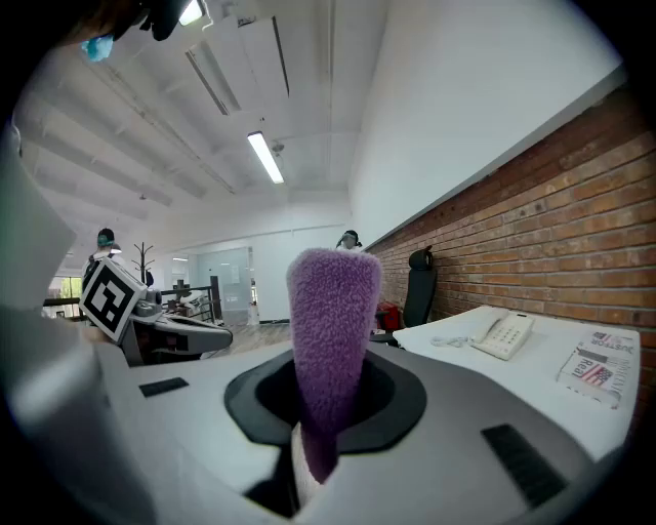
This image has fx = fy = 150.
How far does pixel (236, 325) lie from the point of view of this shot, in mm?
3395 mm
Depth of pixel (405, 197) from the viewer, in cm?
122.6 cm
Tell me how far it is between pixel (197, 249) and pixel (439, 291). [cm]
535.8 cm
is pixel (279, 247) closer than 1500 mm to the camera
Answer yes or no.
no
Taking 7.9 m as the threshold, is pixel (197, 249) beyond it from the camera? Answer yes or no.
no
